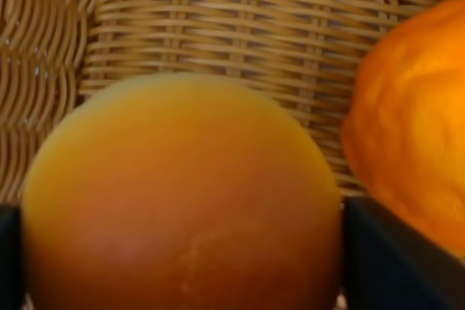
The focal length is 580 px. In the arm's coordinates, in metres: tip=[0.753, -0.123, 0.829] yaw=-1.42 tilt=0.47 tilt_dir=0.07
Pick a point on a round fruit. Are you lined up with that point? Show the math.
Round fruit: at (215, 195)
Spot straight below the gripper: (184, 233)
Error right in the image ≈ 0.004 m
Error up in the image ≈ 0.009 m
Image right, in the arm's axes = (cos(yaw), sin(yaw)) = (cos(-1.42), sin(-1.42)) = (0.150, -0.989)
Image up, in the arm's axes = (-sin(yaw), cos(yaw)) = (0.989, 0.150)
Move = error right * image right + error up * image up = 0.004 * (0.150, -0.989) + 0.009 * (0.989, 0.150) = (0.010, -0.003) m
New position = tip + move = (0.753, -0.123) + (0.010, -0.003) = (0.763, -0.126) m
Distance to move = sqrt(0.010^2 + (-0.003)^2) = 0.010 m
Lined up (within 0.02 m)? 0.010 < 0.02, so yes
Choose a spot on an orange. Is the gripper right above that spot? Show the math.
Orange: at (405, 135)
Spot straight below the gripper: (184, 233)
Error right in the image ≈ 0.080 m
Error up in the image ≈ 0.019 m
Image right, in the arm's axes = (cos(yaw), sin(yaw)) = (cos(-1.42), sin(-1.42)) = (0.150, -0.989)
Image up, in the arm's axes = (-sin(yaw), cos(yaw)) = (0.989, 0.150)
Move = error right * image right + error up * image up = 0.080 * (0.150, -0.989) + 0.019 * (0.989, 0.150) = (0.031, -0.076) m
New position = tip + move = (0.753, -0.123) + (0.031, -0.076) = (0.784, -0.199) m
Distance to move = sqrt(0.031^2 + (-0.076)^2) = 0.082 m
Lined up (within 0.02 m)? 0.082 >= 0.02, so no
